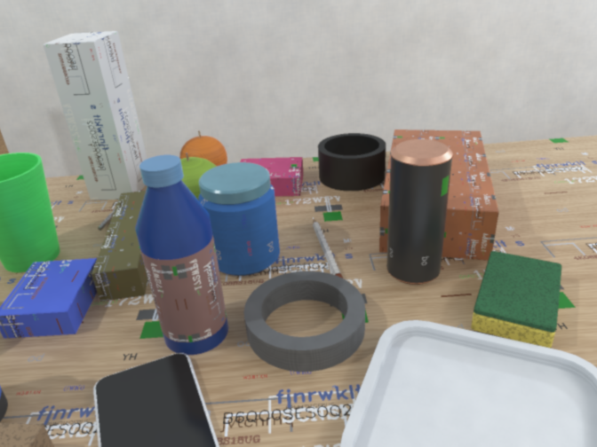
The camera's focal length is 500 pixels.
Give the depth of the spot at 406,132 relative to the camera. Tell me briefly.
About 69 cm from the camera.

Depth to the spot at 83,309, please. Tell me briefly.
Roughly 47 cm.

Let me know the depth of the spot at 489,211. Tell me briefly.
The camera is 49 cm from the spot at 489,211.

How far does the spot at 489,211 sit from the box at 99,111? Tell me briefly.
roughly 48 cm

